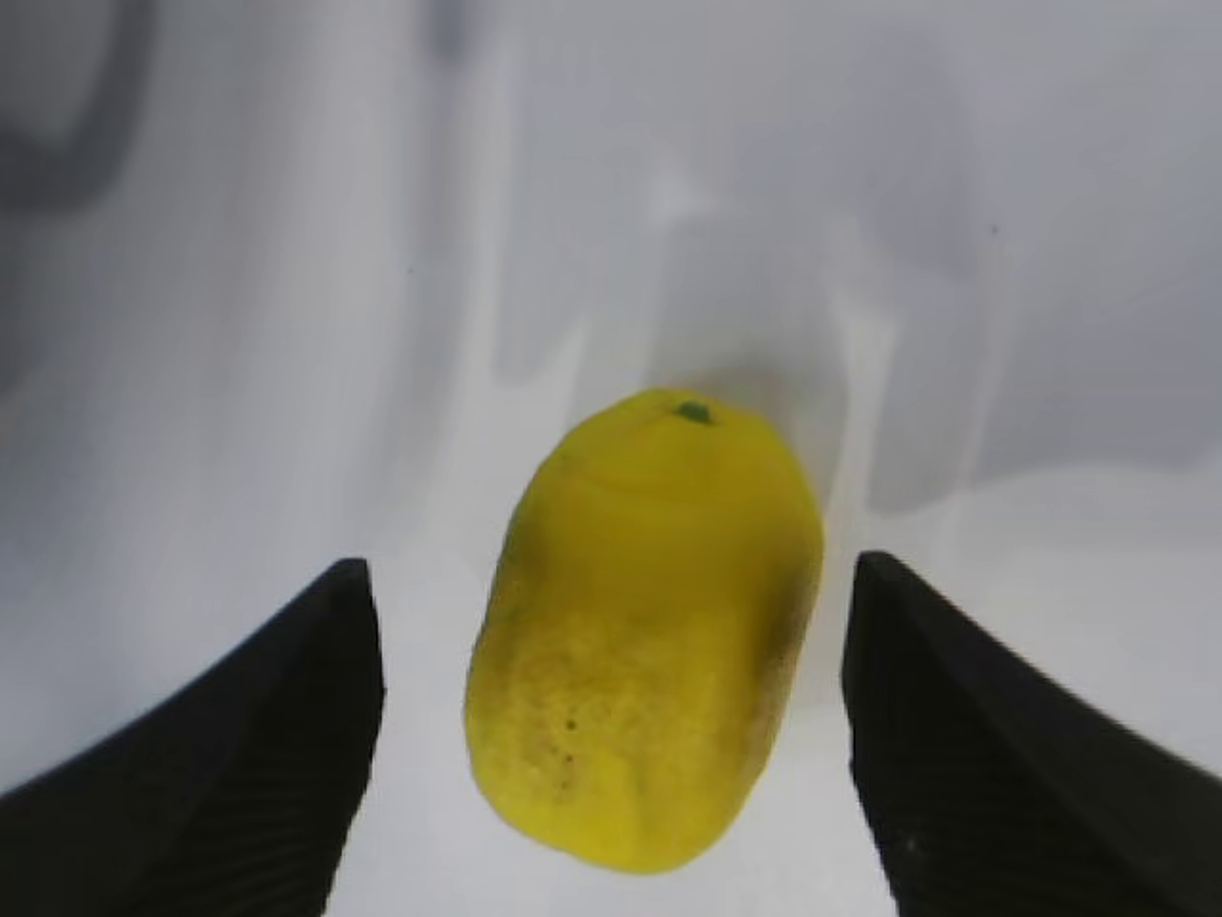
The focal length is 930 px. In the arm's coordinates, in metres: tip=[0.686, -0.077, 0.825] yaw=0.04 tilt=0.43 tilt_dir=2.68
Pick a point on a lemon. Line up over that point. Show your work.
Lemon: at (646, 627)
Going straight down, the gripper lands at: (606, 620)
Error right in the image ≈ 0.007 m
Error up in the image ≈ 0.003 m
Image right, in the arm's axes = (cos(yaw), sin(yaw)) = (cos(0.04), sin(0.04)) = (0.999, 0.040)
Image up, in the arm's axes = (-sin(yaw), cos(yaw)) = (-0.040, 0.999)
Move = error right · image right + error up · image up = 0.007 · (0.999, 0.040) + 0.003 · (-0.040, 0.999) = (0.007, 0.003) m
Goal = tip + move = (0.686, -0.077) + (0.007, 0.003) = (0.693, -0.074) m
Distance to move = √(0.007² + 0.003²) = 0.008 m
Lined up to begin with (within 0.02 m)? 0.008 < 0.02, so yes
